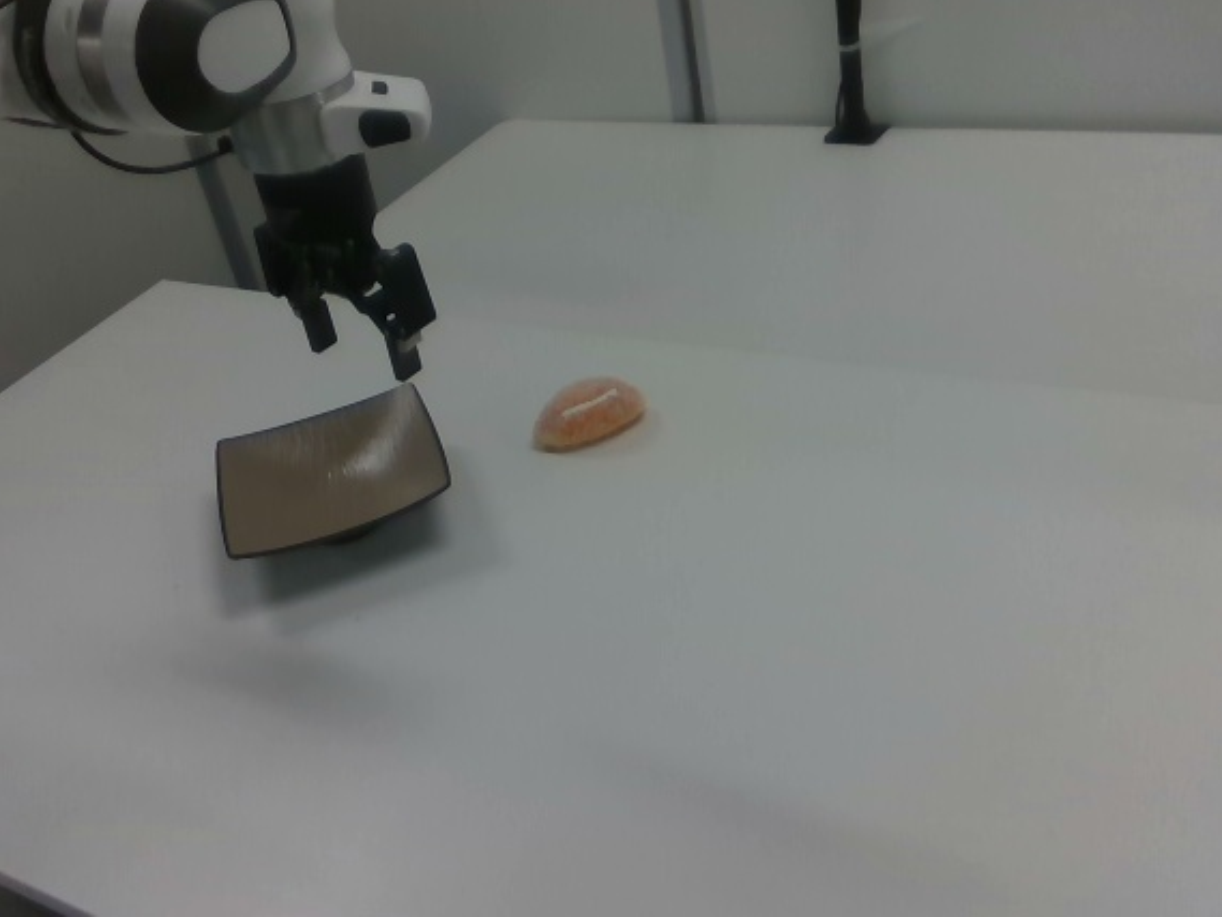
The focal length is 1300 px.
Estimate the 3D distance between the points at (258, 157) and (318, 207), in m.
0.05
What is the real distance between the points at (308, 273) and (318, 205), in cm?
7.3
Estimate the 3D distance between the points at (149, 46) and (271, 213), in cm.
18.3
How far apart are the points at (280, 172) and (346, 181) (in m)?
0.04
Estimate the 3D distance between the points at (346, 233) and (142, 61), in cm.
19.9
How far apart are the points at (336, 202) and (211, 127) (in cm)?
12.4
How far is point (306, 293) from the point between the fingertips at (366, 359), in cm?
6.6
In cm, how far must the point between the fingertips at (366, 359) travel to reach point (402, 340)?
6.7
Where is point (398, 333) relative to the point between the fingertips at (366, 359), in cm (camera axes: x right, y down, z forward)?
3.2, -1.6, -6.0
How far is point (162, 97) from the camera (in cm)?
71.8
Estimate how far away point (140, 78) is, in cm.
71.1
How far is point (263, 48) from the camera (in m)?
0.75
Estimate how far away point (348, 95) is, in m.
0.83
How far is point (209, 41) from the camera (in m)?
0.72
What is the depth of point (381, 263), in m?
0.87
